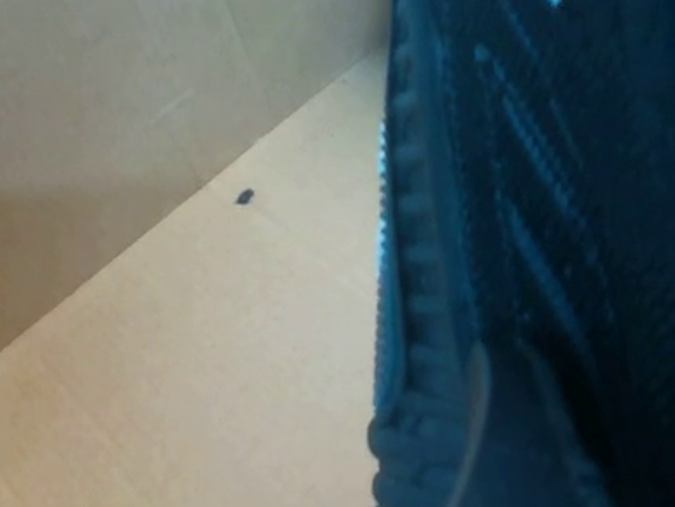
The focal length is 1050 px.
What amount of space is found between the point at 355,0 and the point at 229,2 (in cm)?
6.6

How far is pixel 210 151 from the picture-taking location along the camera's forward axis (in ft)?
1.31

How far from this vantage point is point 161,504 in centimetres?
33.5

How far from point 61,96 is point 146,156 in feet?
0.14

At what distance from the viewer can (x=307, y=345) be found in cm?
35.4

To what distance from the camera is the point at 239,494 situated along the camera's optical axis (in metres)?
0.33

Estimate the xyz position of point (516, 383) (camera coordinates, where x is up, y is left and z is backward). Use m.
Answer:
(-0.012, -0.017, -0.099)

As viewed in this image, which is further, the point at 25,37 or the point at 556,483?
the point at 25,37

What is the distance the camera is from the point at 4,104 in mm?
337

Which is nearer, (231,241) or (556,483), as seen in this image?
(556,483)

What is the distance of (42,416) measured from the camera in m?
0.36

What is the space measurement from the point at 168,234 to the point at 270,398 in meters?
0.08

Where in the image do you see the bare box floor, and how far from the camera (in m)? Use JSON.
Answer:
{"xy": [172, 348], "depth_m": 0.363}

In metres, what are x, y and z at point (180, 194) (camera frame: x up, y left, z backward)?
(0.022, 0.059, -0.396)

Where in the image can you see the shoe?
(620, 121)

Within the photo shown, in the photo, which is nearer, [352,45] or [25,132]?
[25,132]

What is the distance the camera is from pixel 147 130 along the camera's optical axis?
1.230 feet

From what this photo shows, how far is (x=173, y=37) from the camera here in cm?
36.8

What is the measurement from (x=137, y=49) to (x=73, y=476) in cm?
14.5
